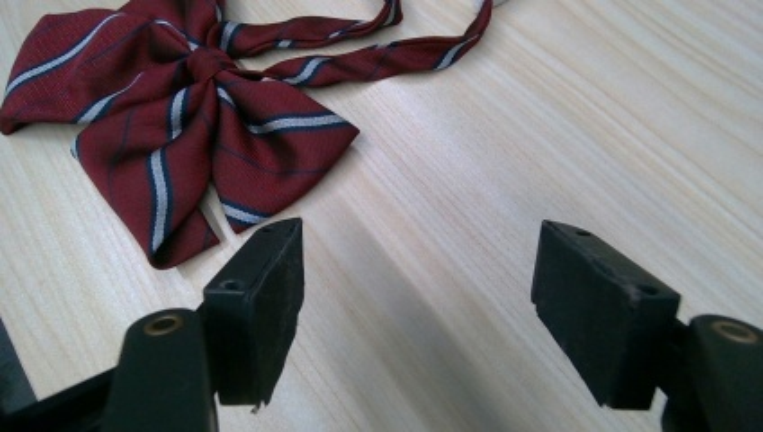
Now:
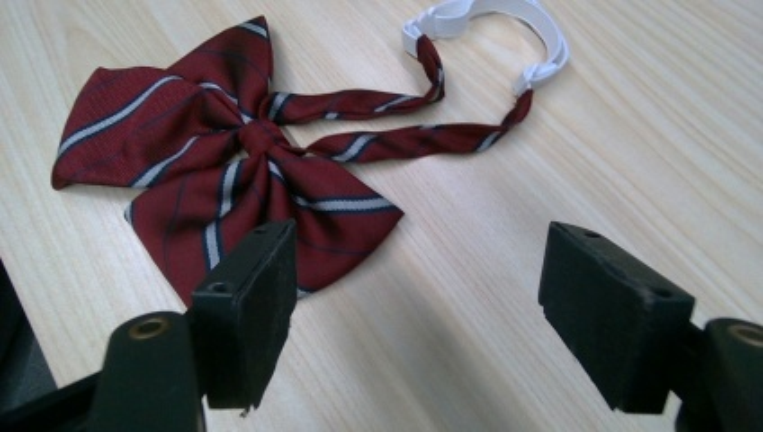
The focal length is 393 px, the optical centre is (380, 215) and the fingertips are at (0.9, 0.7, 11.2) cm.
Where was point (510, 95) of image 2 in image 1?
[470, 12]
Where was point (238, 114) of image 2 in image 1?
[186, 44]
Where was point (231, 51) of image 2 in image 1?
out of view
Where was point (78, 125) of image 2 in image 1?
[24, 66]
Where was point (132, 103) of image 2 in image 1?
[80, 43]
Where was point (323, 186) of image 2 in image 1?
[272, 106]
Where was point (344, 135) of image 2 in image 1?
[297, 60]
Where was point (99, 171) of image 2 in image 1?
[45, 109]
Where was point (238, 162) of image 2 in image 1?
[185, 90]
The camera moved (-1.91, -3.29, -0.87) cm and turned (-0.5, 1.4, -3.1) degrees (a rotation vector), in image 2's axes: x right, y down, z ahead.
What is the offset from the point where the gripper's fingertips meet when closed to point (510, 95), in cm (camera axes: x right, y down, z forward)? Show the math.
Match in image 1: (470, 12)
Lens distortion: small
Without the rotation = (470, 12) rotated by (0.5, -1.4, 3.1) degrees = (471, 14)
Shift in y = 14 - 95 = -81 px
Pixels from centre = 14 - 215 = -201 px
Depth = (focal length × move down - pixels from centre × move ahead) / shift = (393 × (-3.29) - (-201) × (-0.87)) / (-81) = (-1292.97 - 174.87) / (-81) = -1467.84 / (-81) = 18.1 cm
Right of the camera = (x - centre x) × depth / focal length = (510 - 380) × 18.1 / 393 = 6.0 cm
Down from the camera = (y - centre y) × depth / focal length = (95 - 215) × 18.1 / 393 = -5.5 cm
From the fingertips = (right, down, depth) - fingertips = (6.0, -5.5, 18.1) - (0.9, 0.7, 11.2) = (5.1, -6.2, 6.9) cm
Between the fingers? no
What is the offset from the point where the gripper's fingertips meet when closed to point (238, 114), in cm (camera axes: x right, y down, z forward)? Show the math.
Match in image 1: (186, 44)
Lens distortion: small
Without the rotation = (186, 44) rotated by (0.5, -1.4, 3.1) degrees = (183, 27)
Shift in y = 27 - 114 = -87 px
Pixels from centre = 27 - 215 = -188 px
Depth = (focal length × move down - pixels from centre × move ahead) / shift = (393 × (-3.29) - (-188) × (-0.87)) / (-87) = (-1292.97 - 163.56) / (-87) = -1456.53 / (-87) = 16.7 cm
Right of the camera = (x - centre x) × depth / focal length = (238 - 380) × 16.7 / 393 = -6.0 cm
Down from the camera = (y - centre y) × depth / focal length = (114 - 215) × 16.7 / 393 = -4.3 cm
From the fingertips = (right, down, depth) - fingertips = (-6.0, -4.3, 16.7) - (0.9, 0.7, 11.2) = (-6.9, -5.0, 5.5) cm
Between the fingers? no
